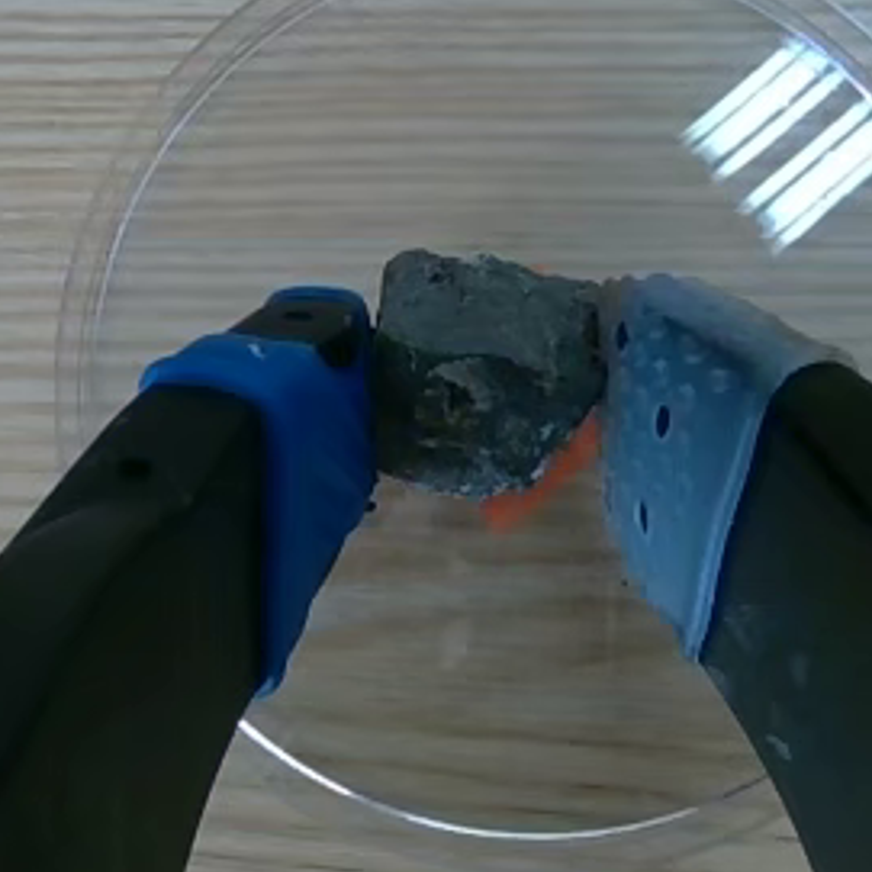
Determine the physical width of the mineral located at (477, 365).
1.0 inches
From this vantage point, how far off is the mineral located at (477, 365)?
5.4 inches
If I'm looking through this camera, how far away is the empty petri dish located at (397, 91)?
5.4 inches
